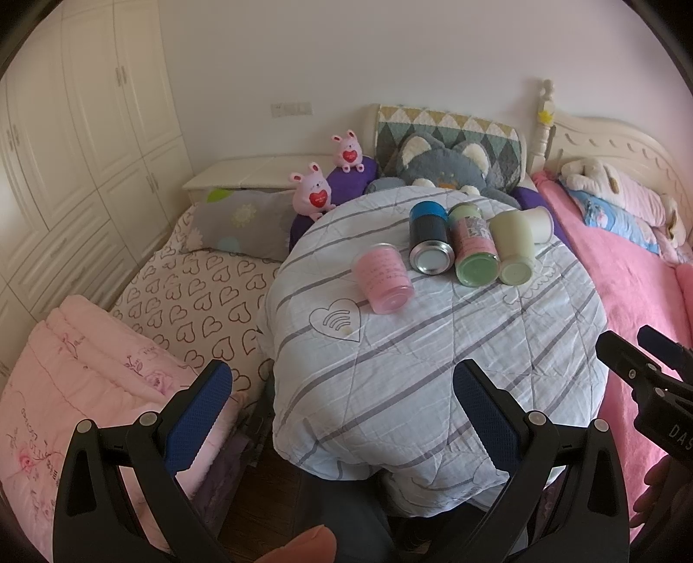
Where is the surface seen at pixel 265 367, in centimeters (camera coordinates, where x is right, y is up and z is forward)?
(-22.9, -24.9, 76.2)

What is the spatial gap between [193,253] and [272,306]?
1.004m

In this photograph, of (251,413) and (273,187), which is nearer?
(251,413)

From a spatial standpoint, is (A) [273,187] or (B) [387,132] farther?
(A) [273,187]

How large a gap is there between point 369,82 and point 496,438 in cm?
141.1

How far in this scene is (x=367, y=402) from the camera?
25.4 centimetres

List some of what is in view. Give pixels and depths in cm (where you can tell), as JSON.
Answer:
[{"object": "white cup", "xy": [541, 224], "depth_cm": 36.9}, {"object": "pink label", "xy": [473, 250], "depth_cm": 32.1}, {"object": "folded pink blanket", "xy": [78, 376]}, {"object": "heart-print mattress", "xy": [195, 295], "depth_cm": 96.7}, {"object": "pink cup", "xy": [383, 284], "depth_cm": 30.3}, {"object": "striped quilt", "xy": [433, 368], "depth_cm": 27.3}]

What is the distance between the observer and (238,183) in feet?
4.089

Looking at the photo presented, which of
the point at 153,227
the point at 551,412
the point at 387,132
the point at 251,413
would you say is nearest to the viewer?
the point at 551,412

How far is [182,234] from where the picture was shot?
1228mm

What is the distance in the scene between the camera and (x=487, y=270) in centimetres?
32.8

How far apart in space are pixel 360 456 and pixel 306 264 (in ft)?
0.904

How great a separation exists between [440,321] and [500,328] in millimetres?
86

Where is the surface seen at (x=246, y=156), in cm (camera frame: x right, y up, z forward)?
(-62.3, 84.5, 153.7)

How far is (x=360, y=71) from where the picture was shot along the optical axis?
0.985m

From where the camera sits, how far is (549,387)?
229 millimetres

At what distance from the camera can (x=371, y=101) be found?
3.590ft

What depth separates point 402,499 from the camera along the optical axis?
29.2 cm
